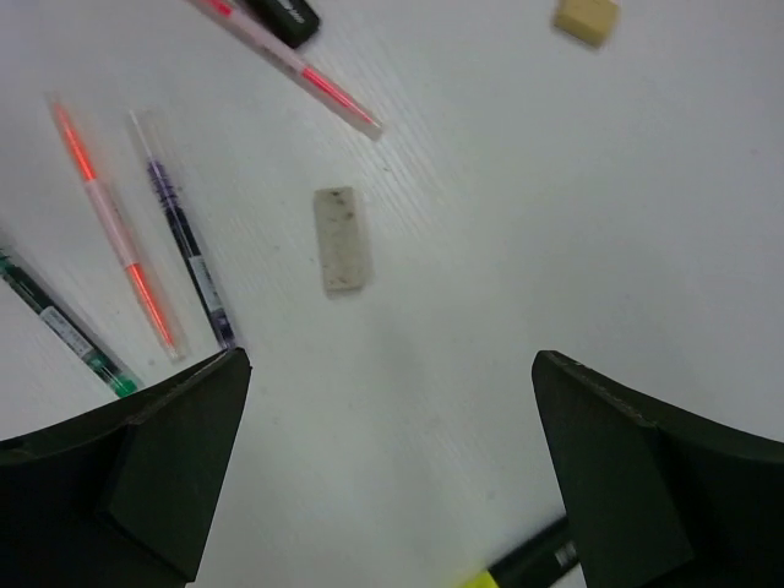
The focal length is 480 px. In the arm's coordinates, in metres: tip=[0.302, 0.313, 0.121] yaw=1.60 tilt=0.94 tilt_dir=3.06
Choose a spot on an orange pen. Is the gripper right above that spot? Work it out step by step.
Orange pen: at (107, 213)
Where the gripper would land: (359, 345)
Gap right in the image ≈ -0.131 m
Gap up in the image ≈ 0.069 m
Image right, in the arm's axes = (cos(yaw), sin(yaw)) = (cos(1.60), sin(1.60)) = (-0.029, 1.000)
Image up, in the arm's axes = (-sin(yaw), cos(yaw)) = (-1.000, -0.029)
Move = gap right × image right + gap up × image up = -0.131 × (-0.029, 1.000) + 0.069 × (-1.000, -0.029) = (-0.065, -0.133) m
Goal = tip + move = (0.302, 0.313) + (-0.065, -0.133) = (0.237, 0.180) m
Length of the move = √((-0.065)² + (-0.133)²) = 0.148 m
Lined up (within 0.02 m)? 0.148 ≥ 0.02, so no
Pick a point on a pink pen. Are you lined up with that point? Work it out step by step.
Pink pen: at (265, 42)
Where the gripper would land: (359, 345)
Gap right in the image ≈ -0.052 m
Gap up in the image ≈ 0.165 m
Image right, in the arm's axes = (cos(yaw), sin(yaw)) = (cos(1.60), sin(1.60)) = (-0.029, 1.000)
Image up, in the arm's axes = (-sin(yaw), cos(yaw)) = (-1.000, -0.029)
Move = gap right × image right + gap up × image up = -0.052 × (-0.029, 1.000) + 0.165 × (-1.000, -0.029) = (-0.163, -0.057) m
Goal = tip + move = (0.302, 0.313) + (-0.163, -0.057) = (0.139, 0.256) m
Length of the move = √((-0.163)² + (-0.057)²) = 0.173 m
Lined up (within 0.02 m)? 0.173 ≥ 0.02, so no
